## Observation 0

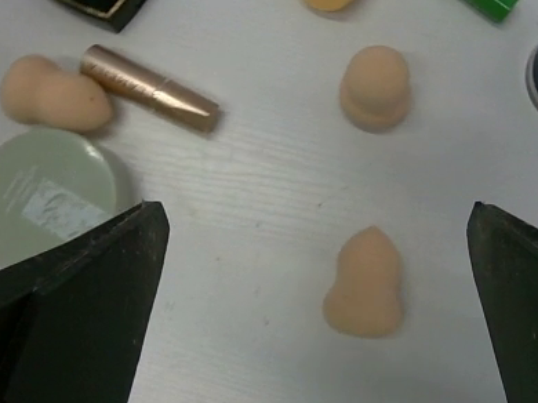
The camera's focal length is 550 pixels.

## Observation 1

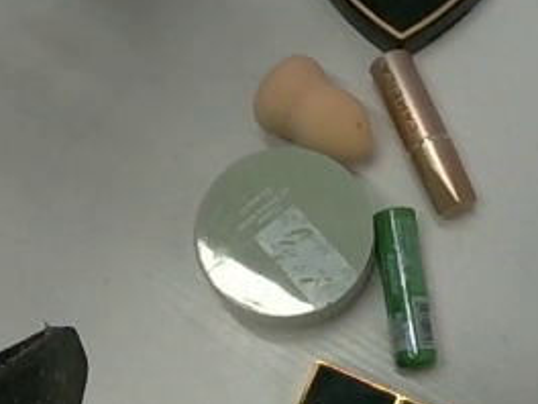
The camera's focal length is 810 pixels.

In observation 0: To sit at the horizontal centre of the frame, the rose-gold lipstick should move right.
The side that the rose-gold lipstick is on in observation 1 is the right.
